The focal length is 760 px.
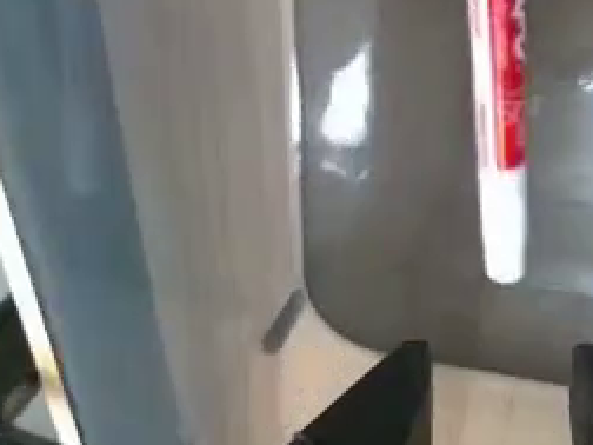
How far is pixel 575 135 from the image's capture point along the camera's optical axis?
153mm

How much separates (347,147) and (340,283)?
1.53 inches

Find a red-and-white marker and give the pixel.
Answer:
[495,38]

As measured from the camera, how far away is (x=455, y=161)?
0.17 m

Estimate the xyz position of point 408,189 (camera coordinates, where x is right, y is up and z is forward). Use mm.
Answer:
(26, 8, 174)

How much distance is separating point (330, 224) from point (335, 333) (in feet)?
0.11

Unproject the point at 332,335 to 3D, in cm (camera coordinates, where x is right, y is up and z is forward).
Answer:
(1.0, -3.0, 20.5)

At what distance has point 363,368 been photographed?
20.4cm

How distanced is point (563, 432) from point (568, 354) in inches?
0.79

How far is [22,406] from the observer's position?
27.3cm

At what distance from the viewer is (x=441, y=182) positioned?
0.17 meters

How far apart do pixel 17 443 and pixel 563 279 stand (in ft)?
0.60

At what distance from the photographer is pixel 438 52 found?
0.16 meters

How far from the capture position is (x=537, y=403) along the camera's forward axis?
0.19 meters

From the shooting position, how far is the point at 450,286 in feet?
0.60

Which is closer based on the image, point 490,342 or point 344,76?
point 344,76
